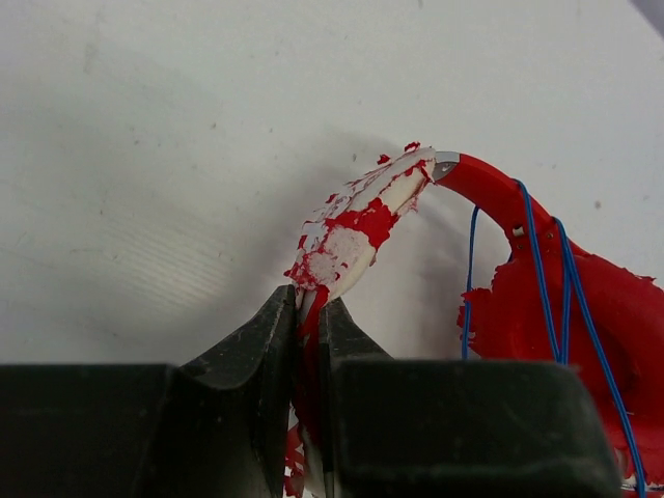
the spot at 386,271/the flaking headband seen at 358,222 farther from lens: spot at 386,271
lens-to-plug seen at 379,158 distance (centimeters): plug not visible
